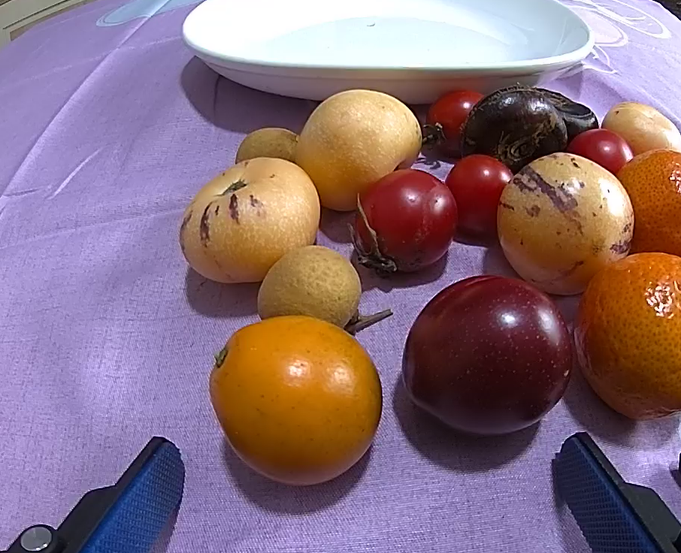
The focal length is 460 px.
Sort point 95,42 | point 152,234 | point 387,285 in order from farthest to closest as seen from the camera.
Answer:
point 95,42
point 152,234
point 387,285

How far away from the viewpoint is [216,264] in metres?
0.130

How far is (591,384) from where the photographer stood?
0.108 metres

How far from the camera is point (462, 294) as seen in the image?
103 millimetres

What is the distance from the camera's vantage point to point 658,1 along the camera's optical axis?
40.86 inches

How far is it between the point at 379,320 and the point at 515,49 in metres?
0.227

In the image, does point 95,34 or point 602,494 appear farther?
point 95,34

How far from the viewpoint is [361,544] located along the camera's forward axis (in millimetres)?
96

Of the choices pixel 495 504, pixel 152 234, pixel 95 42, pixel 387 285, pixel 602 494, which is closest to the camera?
pixel 602 494

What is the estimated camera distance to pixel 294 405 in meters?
0.088

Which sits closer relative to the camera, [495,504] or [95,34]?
[495,504]

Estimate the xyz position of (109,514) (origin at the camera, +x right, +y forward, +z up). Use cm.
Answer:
(-4.6, 7.4, -4.5)

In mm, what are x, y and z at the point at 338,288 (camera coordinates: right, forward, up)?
(0, 121, -3)

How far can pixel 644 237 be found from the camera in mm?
123

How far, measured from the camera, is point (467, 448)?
111 mm

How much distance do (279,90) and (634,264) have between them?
6.45 inches

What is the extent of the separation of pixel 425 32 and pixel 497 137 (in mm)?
174

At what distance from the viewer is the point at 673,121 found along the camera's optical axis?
224 mm

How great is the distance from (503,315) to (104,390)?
0.116 meters

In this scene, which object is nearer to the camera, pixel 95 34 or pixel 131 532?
pixel 131 532

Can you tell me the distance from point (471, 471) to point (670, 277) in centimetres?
7.2

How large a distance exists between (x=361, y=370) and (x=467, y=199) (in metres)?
0.076

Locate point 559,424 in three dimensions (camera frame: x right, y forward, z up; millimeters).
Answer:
(60, 112, -40)
